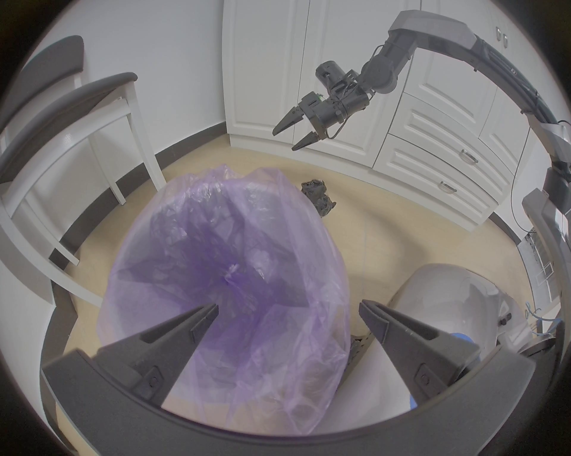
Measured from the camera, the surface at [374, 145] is 55 centimetres away.
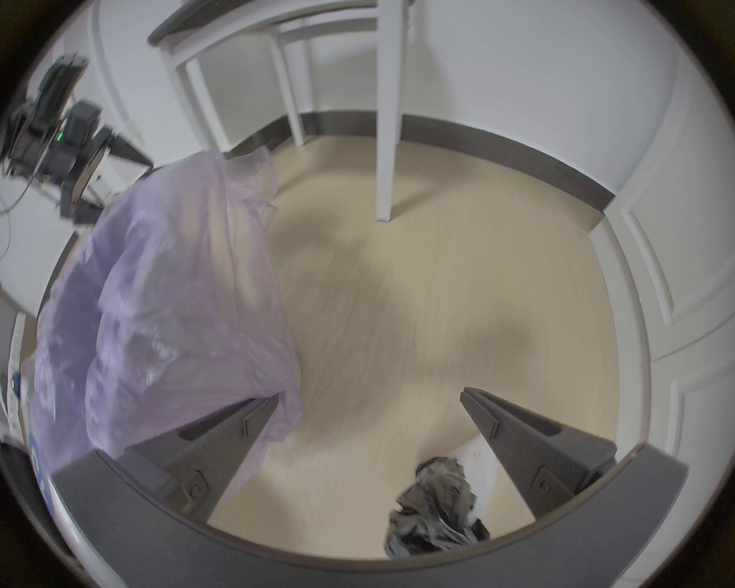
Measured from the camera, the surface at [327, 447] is 21 centimetres away.
